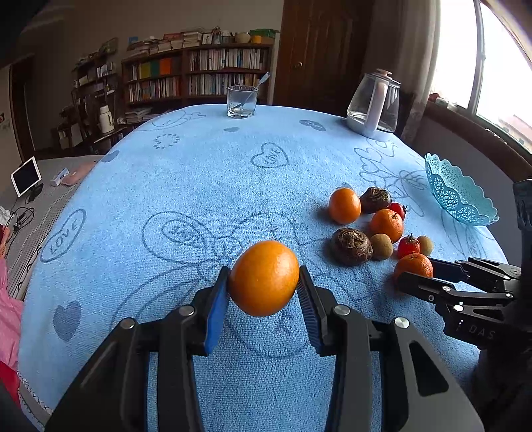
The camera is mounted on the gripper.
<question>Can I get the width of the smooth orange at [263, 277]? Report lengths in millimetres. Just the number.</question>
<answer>35</answer>
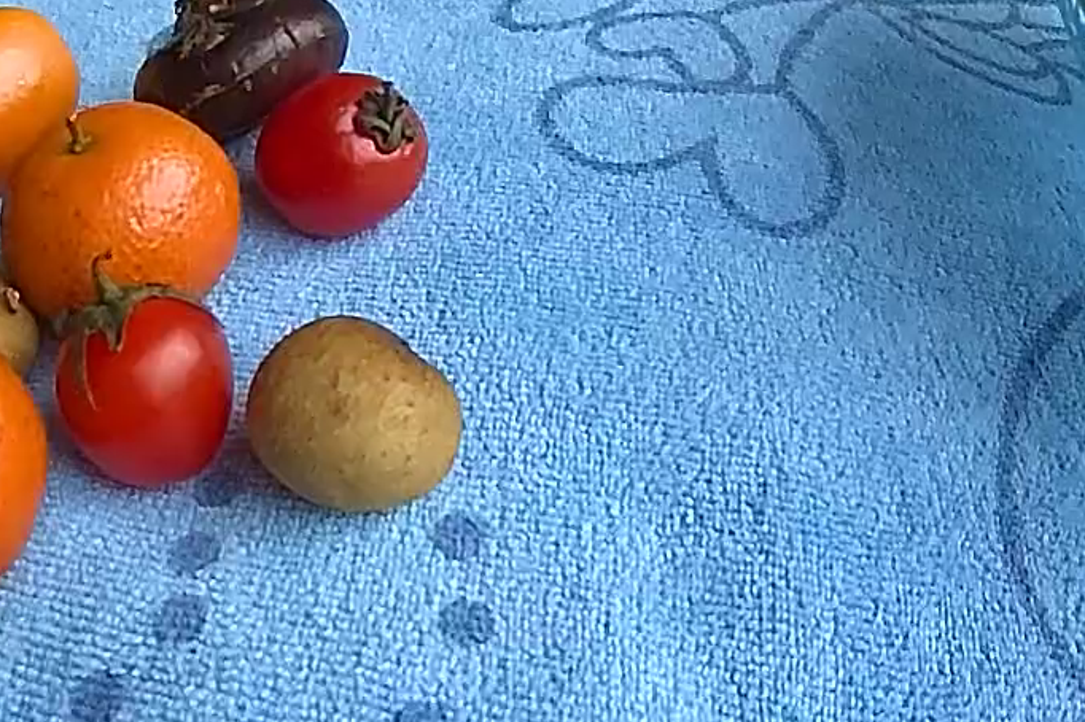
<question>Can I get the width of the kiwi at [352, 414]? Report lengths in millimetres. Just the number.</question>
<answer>27</answer>
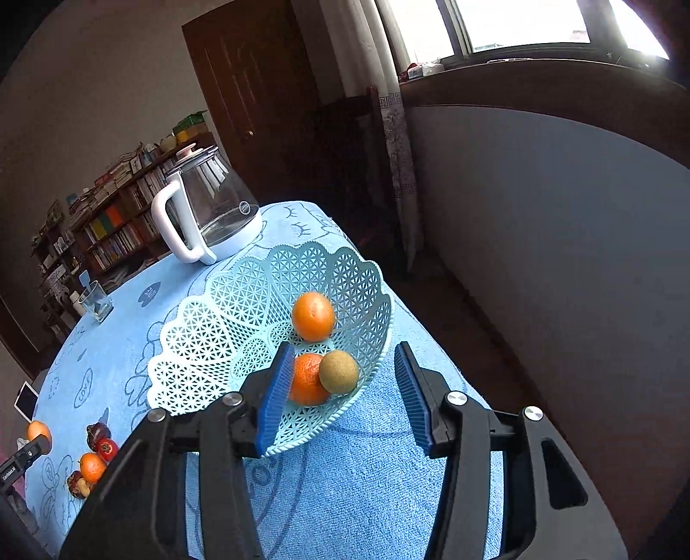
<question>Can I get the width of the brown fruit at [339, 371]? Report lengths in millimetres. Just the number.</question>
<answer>25</answer>
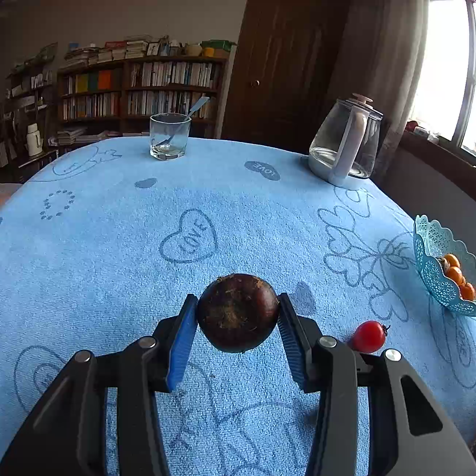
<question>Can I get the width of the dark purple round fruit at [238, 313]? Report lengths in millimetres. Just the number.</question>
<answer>42</answer>
